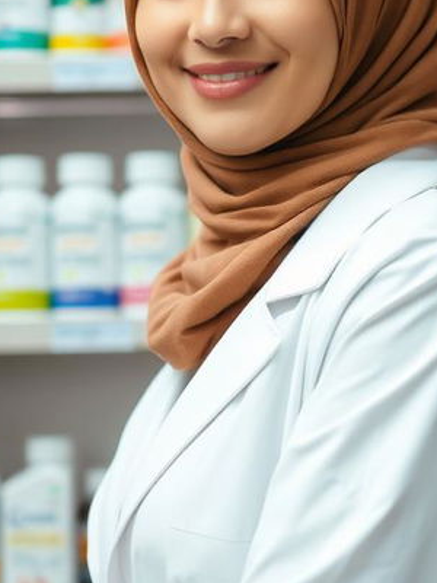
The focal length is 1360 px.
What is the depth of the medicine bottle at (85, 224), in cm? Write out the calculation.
Endpoints: (85, 152), (85, 313)
True size ≈ 28.0 cm
Apparent size = 313 − 152 = 161 px
Depth = focal length × true size ÷ apparent size = 1360 × 28.0 ÷ 161 = 236.5 cm
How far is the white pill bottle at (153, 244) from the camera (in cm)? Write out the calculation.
Endpoints: (138, 151), (141, 318)
True size ≈ 29.2 cm
Apparent size = √((141 − 138)² + (318 − 151)²) = 167 px
Depth = focal length × true size ÷ apparent size = 1360 × 29.2 ÷ 167 = 237.8 cm
